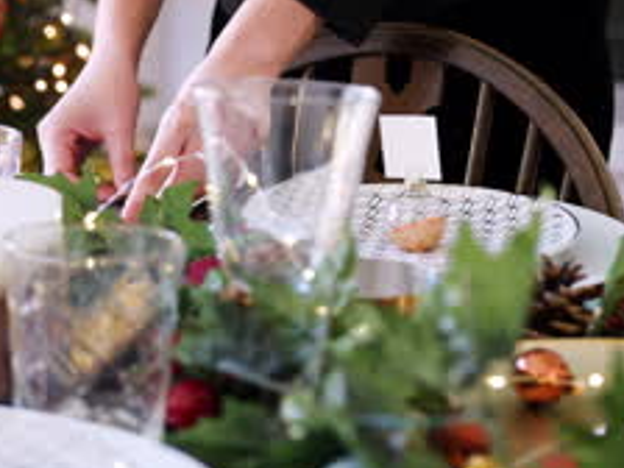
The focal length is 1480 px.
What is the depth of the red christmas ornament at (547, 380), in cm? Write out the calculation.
Opposite edges: (513, 376), (574, 377)
Real size ≈ 2.7 cm
Size in the image = √((574 - 513)² + (377 - 376)²) = 61 px
Depth = focal length · real size / size in the image = 1480 · 2.7 / 61 = 65.5 cm
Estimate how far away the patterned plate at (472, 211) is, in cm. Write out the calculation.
Opposite edges: (353, 227), (579, 227)
Real size ≈ 15.9 cm
Size in the image = 579 - 353 = 226 px
Depth = focal length · real size / size in the image = 1480 · 15.9 / 226 = 104.1 cm
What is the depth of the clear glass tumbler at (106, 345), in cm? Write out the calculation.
Opposite edges: (110, 223), (110, 426)
Real size ≈ 8.4 cm
Size in the image = 426 - 223 = 203 px
Depth = focal length · real size / size in the image = 1480 · 8.4 / 203 = 61.2 cm
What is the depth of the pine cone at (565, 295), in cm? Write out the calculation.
Opposite edges: (574, 264), (555, 337)
Real size ≈ 4.0 cm
Size in the image = √((574 - 555)² + (337 - 264)²) = 75 px
Depth = focal length · real size / size in the image = 1480 · 4.0 / 75 = 78.9 cm
